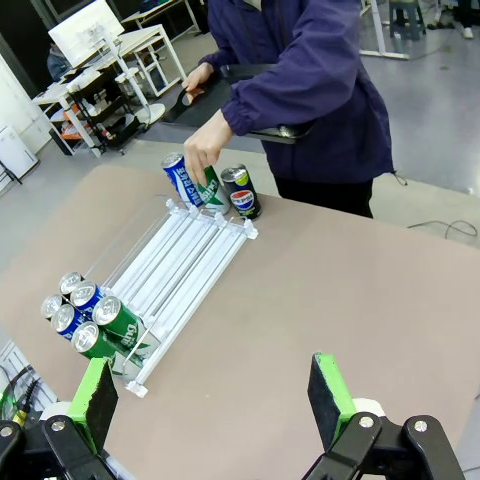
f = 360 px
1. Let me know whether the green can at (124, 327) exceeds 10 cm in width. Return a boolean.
false
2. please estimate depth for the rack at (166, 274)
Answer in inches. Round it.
28 in
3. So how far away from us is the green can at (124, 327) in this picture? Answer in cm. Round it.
54 cm
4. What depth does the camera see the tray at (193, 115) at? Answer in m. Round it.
0.88 m
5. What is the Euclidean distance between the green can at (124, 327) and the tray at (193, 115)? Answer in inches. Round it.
23 in
